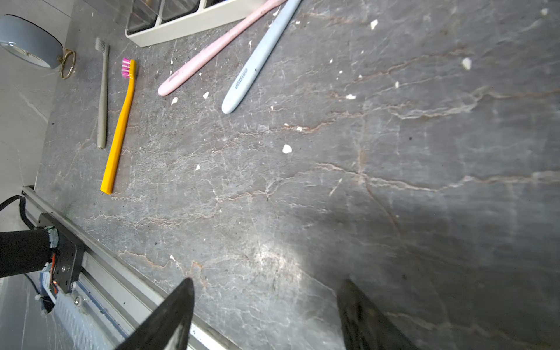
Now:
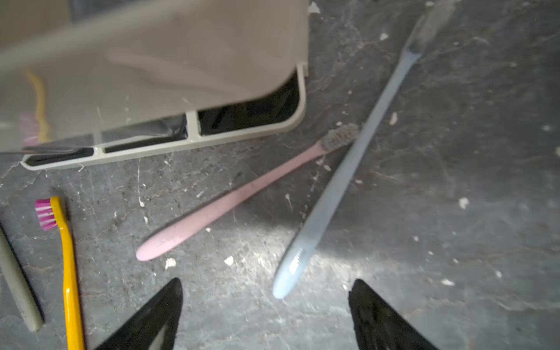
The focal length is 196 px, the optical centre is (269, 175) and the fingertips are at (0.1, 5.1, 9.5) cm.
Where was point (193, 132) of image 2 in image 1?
[201, 7]
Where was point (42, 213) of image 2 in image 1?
[124, 65]
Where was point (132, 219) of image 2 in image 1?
[164, 73]
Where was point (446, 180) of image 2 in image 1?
[362, 8]
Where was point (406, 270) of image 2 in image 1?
[319, 89]
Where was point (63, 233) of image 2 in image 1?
[130, 83]
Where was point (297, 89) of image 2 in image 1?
out of view
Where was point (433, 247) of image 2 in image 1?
[343, 66]
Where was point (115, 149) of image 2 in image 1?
[166, 21]
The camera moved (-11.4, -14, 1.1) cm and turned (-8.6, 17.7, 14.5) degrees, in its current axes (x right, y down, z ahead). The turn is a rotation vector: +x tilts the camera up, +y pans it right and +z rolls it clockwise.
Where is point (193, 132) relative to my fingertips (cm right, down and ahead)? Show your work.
Match in image 1: (201, 7)
Lens distortion: small, but non-square pixels can throw off triangulation
Estimated depth: about 12.5 cm
Right of the camera = (x - centre x) * depth / focal length = (193 - 269) * 12.5 / 196 = -4.8 cm
Down from the camera = (y - centre y) * depth / focal length = (132 - 175) * 12.5 / 196 = -2.7 cm
From the fingertips = (right, down, depth) - fingertips = (-4.8, -2.7, 12.5) - (0.1, 5.1, 9.5) = (-4.9, -7.8, 3.0) cm
If I closed now, would that point be between the fingertips? no
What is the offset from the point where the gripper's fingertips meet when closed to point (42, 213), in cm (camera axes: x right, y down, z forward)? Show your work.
Match in image 1: (124, 65)
Lens distortion: small, but non-square pixels can throw off triangulation
Estimated depth: about 16.1 cm
Right of the camera = (x - centre x) * depth / focal length = (42 - 269) * 16.1 / 196 = -18.6 cm
Down from the camera = (y - centre y) * depth / focal length = (213 - 175) * 16.1 / 196 = 3.1 cm
From the fingertips = (right, down, depth) - fingertips = (-18.6, 3.1, 16.1) - (0.1, 5.1, 9.5) = (-18.7, -2.0, 6.6) cm
If I closed now, would that point be between the fingertips? no
